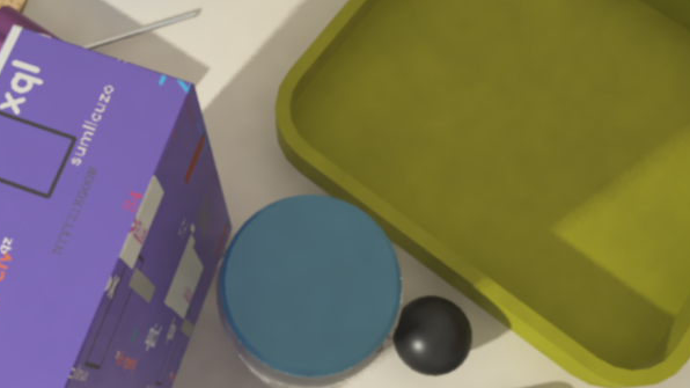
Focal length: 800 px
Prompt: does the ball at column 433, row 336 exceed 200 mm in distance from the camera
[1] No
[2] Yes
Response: 2

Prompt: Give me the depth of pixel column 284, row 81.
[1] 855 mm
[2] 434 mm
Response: 2

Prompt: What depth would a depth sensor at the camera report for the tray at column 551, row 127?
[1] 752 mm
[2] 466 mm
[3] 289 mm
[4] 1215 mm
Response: 2

